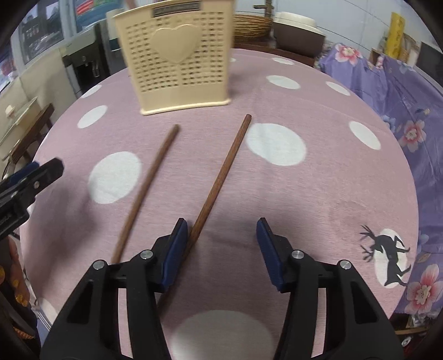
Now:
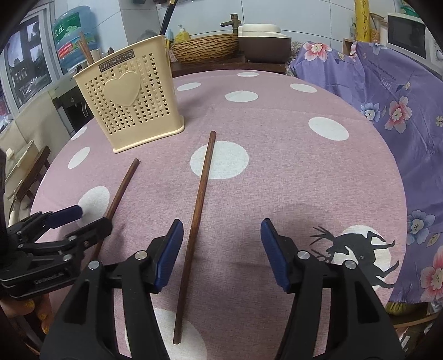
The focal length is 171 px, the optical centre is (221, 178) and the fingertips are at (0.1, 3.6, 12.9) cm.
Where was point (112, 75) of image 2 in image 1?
[166, 23]
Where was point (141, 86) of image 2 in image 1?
[198, 44]
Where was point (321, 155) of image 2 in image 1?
[363, 159]
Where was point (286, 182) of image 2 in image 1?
[340, 179]
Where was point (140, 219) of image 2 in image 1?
[190, 199]
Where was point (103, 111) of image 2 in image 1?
[141, 63]
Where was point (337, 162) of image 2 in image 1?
[375, 169]
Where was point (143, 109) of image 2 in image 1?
[193, 70]
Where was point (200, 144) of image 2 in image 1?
[253, 122]
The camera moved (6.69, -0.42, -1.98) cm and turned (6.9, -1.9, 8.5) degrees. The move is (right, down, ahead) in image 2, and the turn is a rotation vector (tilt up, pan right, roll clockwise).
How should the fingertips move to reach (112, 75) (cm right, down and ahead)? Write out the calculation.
In image 1: (166, 23)
Lens distortion: too large to triangulate
Depth ≈ 15.9 cm
Right of the camera ≈ -14.5 cm
Down from the camera ≈ -13.7 cm
From the fingertips = (right, down, depth) - fingertips = (-14.5, -13.7, 15.9) - (0.1, 3.6, 12.9) = (-14.6, -17.3, 3.0) cm
Between the fingers? no
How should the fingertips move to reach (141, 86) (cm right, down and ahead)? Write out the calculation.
In image 1: (198, 44)
Lens distortion: too large to triangulate
Depth ≈ 18.6 cm
Right of the camera ≈ -10.8 cm
Down from the camera ≈ -12.4 cm
From the fingertips = (right, down, depth) - fingertips = (-10.8, -12.4, 18.6) - (0.1, 3.6, 12.9) = (-10.9, -16.0, 5.7) cm
Between the fingers? no
